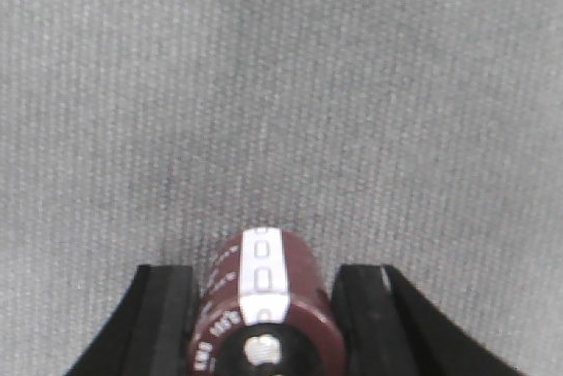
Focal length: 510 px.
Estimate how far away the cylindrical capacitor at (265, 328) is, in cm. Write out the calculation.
Physical size ≈ 2.5 cm
Endpoints: (195, 328), (338, 328)
Apparent size = 338 − 195 = 143 px
Distance from the camera = focal length × physical size / apparent size = 510 × 2.5 / 143 = 8.9 cm
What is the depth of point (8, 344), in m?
0.132
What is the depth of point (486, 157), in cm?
12.8
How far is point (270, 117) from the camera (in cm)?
12.5
